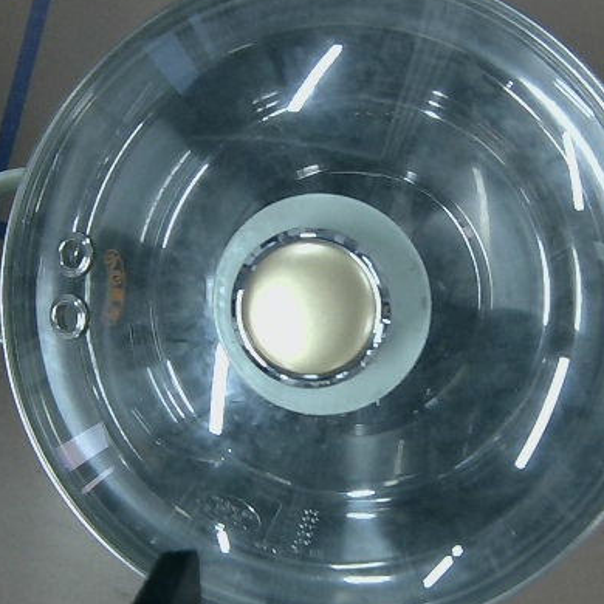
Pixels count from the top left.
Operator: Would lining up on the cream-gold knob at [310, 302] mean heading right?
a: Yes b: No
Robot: b
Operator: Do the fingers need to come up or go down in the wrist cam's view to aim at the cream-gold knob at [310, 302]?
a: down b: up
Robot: b
